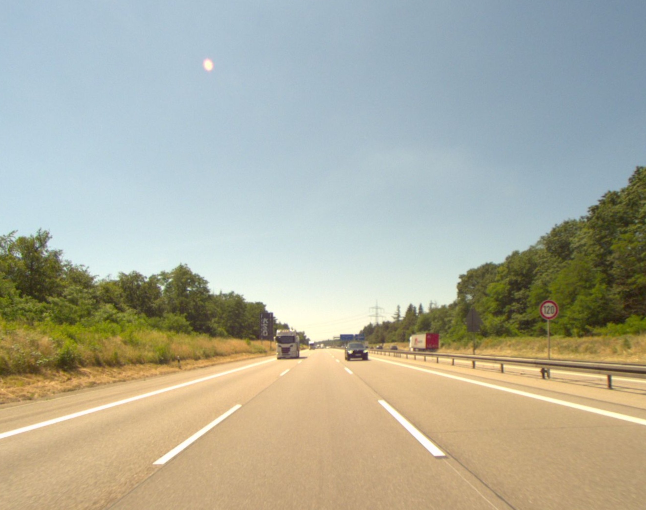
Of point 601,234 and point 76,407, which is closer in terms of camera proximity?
point 76,407

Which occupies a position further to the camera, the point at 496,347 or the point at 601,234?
the point at 496,347

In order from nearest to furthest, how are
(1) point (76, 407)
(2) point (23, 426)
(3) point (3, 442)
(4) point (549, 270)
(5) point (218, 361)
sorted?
(3) point (3, 442)
(2) point (23, 426)
(1) point (76, 407)
(5) point (218, 361)
(4) point (549, 270)

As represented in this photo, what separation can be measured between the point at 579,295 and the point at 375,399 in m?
60.6

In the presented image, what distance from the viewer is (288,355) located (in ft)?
177

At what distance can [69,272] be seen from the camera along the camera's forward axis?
6022cm

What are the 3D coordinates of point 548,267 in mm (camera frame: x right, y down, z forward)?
(39862, 2911, 80744)

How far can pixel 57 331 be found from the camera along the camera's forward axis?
72.4ft

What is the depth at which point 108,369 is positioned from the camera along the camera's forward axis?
76.4ft

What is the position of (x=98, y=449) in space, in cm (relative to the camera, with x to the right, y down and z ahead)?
(-384, 332, 707)

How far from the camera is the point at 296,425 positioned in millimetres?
8686

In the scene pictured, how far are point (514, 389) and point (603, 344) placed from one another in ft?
133

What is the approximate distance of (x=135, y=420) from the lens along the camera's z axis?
9.86 meters

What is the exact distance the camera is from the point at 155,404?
42.7ft

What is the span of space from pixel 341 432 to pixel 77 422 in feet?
21.7

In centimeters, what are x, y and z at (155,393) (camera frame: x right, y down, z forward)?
(-643, 534, 1634)

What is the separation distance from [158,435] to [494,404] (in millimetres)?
7849

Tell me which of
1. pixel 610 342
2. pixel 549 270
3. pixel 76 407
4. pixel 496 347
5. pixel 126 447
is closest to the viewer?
pixel 126 447

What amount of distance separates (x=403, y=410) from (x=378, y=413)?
27.1 inches

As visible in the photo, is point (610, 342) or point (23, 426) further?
point (610, 342)

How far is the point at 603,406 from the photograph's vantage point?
9.93 m

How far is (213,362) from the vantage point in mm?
40066

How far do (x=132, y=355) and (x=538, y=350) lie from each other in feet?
170
